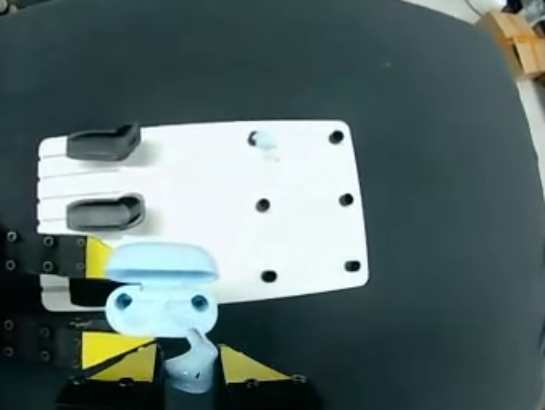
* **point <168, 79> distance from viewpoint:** 12.0 in
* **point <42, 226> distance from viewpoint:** 9.7 in
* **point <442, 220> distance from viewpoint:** 13.9 in
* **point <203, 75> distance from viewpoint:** 12.3 in
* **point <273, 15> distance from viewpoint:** 13.6 in
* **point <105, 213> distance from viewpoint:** 9.2 in
